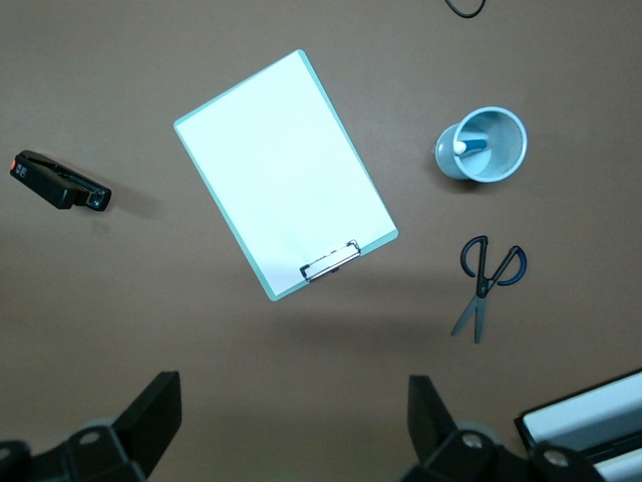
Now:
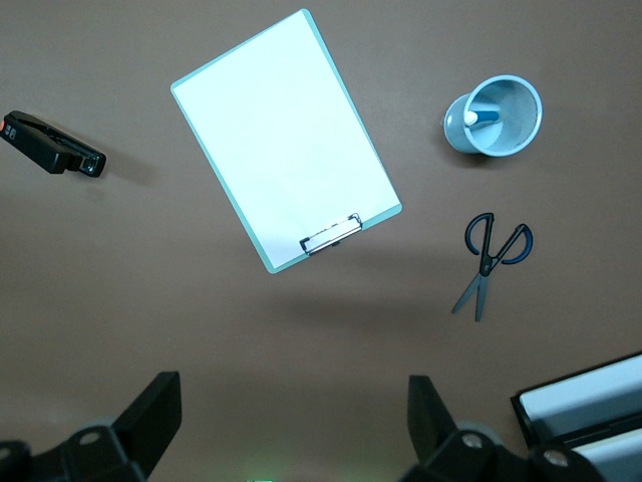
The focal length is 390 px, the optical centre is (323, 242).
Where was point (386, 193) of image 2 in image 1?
[382, 219]
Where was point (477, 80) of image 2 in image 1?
[465, 112]
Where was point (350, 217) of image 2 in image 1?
[348, 243]
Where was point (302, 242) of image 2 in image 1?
[302, 269]
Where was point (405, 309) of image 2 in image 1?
[405, 333]
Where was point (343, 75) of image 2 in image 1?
[338, 110]
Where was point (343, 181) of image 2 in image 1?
[340, 209]
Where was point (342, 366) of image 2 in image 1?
[345, 391]
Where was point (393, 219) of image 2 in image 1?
[390, 244]
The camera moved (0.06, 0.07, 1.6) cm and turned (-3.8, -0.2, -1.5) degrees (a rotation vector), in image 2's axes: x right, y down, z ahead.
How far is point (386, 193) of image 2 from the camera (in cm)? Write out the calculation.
In image 1: (382, 219)
Lens distortion: small
Corrected for the turn = (382, 219) rotated by (3.8, 0.2, 1.5) degrees = (385, 194)
Parallax in x = 385 - 386 = -1 px, too small to triangulate
Estimated depth ~ 55.9 cm
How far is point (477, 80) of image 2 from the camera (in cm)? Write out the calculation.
In image 1: (465, 112)
Lens distortion: small
Corrected for the turn = (465, 112) rotated by (3.8, 0.2, 1.5) degrees = (474, 86)
Parallax in y = 86 - 80 = 6 px, too small to triangulate
Estimated depth ~ 52.8 cm
